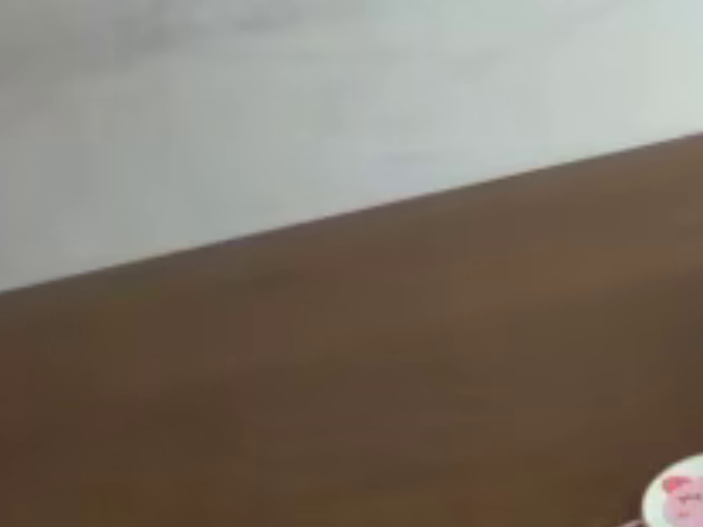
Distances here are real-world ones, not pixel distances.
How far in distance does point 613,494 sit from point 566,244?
0.194 meters

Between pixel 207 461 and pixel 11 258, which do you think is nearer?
pixel 207 461

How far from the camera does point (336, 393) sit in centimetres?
47.9

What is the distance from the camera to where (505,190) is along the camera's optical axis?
0.616 meters

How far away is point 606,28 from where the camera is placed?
1.925 feet

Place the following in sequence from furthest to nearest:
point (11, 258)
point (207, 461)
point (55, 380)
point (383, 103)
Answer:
point (11, 258), point (383, 103), point (55, 380), point (207, 461)

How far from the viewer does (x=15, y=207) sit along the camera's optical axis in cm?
66.9

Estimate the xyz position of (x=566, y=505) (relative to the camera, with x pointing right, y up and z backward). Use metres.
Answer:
(0.074, -0.083, -0.367)

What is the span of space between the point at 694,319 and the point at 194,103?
313 mm

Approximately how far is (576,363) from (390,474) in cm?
9.1

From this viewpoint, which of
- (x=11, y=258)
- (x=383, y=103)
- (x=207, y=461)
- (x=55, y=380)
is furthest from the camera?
(x=11, y=258)

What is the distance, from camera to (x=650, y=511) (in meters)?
0.340

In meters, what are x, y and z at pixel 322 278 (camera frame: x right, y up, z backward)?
(-0.013, -0.008, -0.582)

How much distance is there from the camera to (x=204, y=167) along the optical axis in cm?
64.5

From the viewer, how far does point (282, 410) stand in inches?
18.96

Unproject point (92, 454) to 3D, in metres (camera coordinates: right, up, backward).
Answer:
(-0.110, -0.083, -0.494)

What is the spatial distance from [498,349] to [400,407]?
0.168 ft

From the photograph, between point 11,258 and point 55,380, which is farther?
point 11,258

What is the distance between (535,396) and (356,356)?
10.0 cm

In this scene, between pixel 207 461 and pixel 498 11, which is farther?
pixel 498 11

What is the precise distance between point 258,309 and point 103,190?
142 millimetres

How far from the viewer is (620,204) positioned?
1.828 ft

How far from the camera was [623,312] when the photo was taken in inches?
18.38
